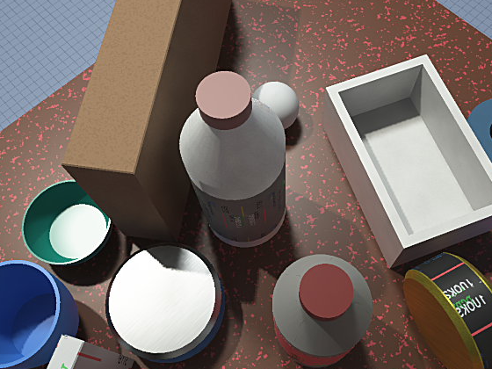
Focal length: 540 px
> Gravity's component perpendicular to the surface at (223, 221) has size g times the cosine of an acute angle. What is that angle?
Roughly 90°.
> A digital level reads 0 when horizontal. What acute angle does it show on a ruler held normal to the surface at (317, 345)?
Roughly 36°.
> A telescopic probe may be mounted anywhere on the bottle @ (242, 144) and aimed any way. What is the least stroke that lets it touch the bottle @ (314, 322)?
Roughly 4.5cm.
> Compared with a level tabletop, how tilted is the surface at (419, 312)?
Roughly 90°.
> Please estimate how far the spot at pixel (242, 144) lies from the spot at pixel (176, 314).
Roughly 14.9cm.
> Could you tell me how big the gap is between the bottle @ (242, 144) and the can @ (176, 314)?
Roughly 2.2cm.
